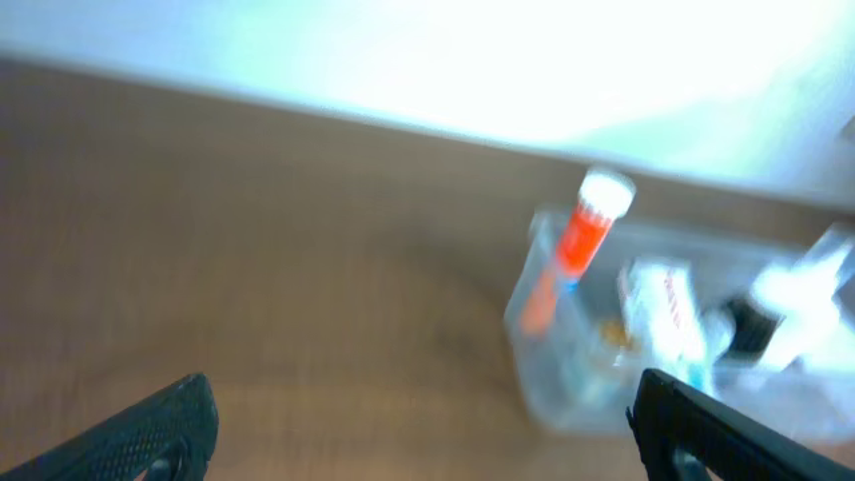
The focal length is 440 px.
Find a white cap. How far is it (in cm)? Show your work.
Pixel: (607, 191)
Endpoints: (583, 180), (629, 204)
Size in pixels = √((629 − 583)² + (204 − 180)²) = 52 px
Physical size ≈ 3.4 cm
Distance = focal length × physical size ÷ size in pixels = 440 × 3.4 ÷ 52 = 28.8 cm
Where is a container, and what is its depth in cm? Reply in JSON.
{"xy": [580, 373], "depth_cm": 25.8}
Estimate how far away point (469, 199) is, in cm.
50.9
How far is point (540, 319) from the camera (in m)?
0.307
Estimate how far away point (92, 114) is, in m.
0.463
